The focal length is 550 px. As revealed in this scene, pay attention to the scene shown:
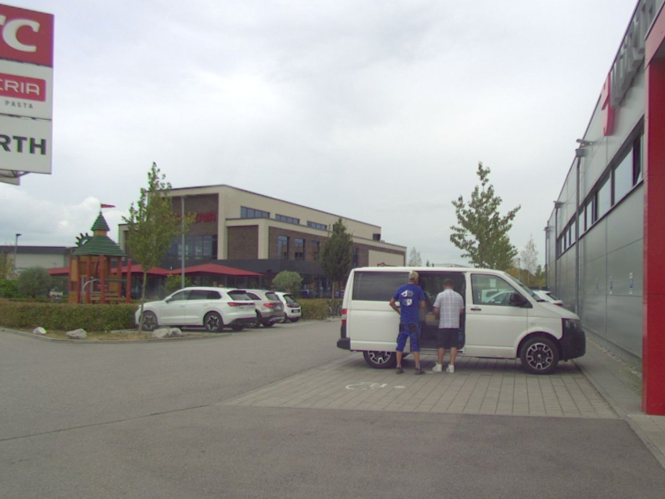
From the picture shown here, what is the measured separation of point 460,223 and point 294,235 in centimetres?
2720

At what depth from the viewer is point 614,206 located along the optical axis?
13.1 m

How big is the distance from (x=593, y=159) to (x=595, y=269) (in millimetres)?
3368

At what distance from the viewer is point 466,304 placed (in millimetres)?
10127

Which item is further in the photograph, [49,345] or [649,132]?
[49,345]

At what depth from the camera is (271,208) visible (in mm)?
48726

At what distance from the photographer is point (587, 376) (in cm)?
946

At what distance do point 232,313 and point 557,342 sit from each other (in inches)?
538

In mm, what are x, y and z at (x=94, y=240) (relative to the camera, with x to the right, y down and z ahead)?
(-10922, -385, 26741)

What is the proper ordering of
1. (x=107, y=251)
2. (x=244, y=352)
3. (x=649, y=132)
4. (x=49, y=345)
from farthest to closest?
(x=107, y=251)
(x=49, y=345)
(x=244, y=352)
(x=649, y=132)

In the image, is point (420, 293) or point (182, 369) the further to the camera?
point (182, 369)

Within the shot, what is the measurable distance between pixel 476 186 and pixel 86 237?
60.6 ft

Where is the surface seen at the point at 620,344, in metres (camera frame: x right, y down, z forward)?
(6.18, 1.97, 11.31)

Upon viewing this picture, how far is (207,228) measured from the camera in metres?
44.6

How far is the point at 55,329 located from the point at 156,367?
44.0ft

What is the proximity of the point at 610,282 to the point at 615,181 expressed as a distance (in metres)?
2.43

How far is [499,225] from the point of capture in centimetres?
1770

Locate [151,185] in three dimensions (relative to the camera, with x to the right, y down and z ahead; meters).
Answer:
(-6.27, -2.15, 20.14)

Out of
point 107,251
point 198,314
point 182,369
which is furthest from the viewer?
point 107,251

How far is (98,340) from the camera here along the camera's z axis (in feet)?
59.0

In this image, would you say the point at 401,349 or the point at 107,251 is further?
the point at 107,251

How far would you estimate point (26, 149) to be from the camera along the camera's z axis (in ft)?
126

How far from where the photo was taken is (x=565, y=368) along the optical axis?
33.9 feet
